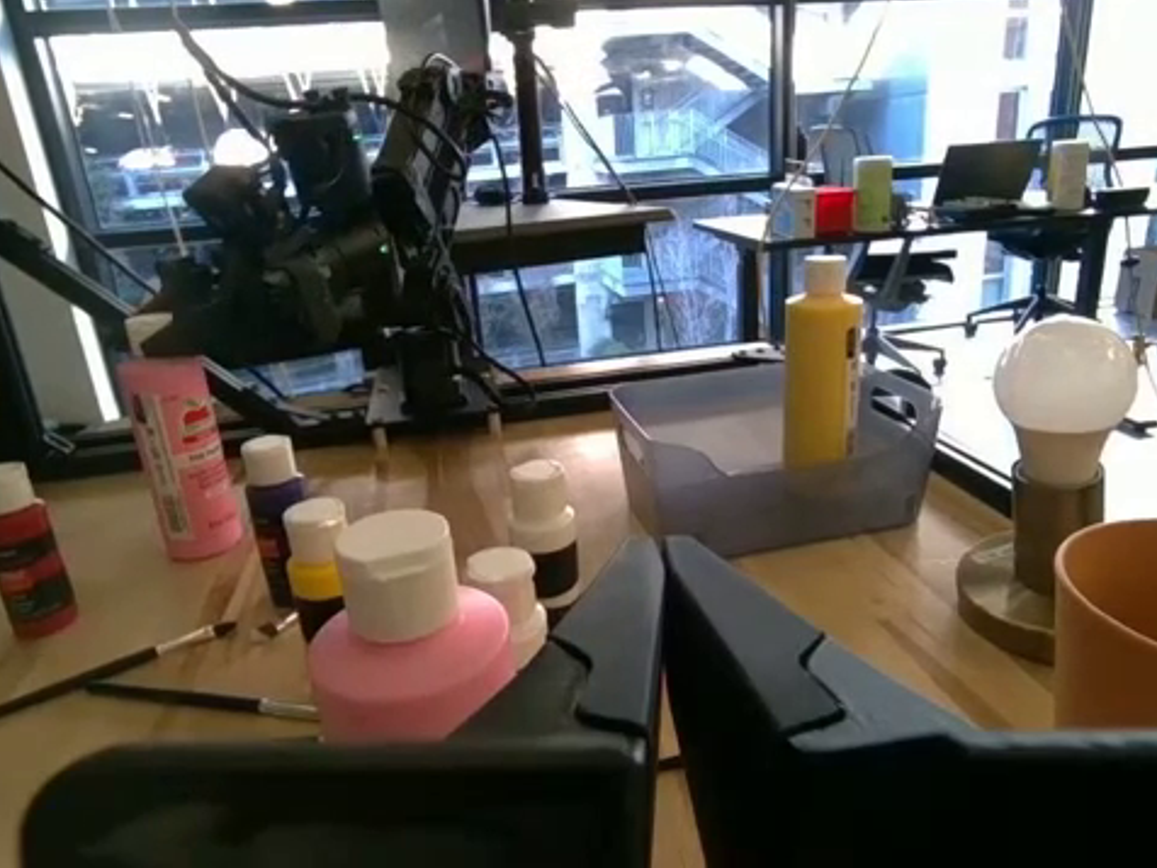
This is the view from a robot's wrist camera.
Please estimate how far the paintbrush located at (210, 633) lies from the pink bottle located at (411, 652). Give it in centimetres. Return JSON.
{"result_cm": 32.5}
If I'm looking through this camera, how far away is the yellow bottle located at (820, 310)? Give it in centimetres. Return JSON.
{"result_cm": 47.8}
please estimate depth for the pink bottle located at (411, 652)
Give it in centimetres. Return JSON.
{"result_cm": 18.2}
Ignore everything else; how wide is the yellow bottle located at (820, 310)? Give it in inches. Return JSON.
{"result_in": 1.7}
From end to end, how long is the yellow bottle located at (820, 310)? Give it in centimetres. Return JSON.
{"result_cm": 13.2}
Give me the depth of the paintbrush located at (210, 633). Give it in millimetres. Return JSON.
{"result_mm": 446}
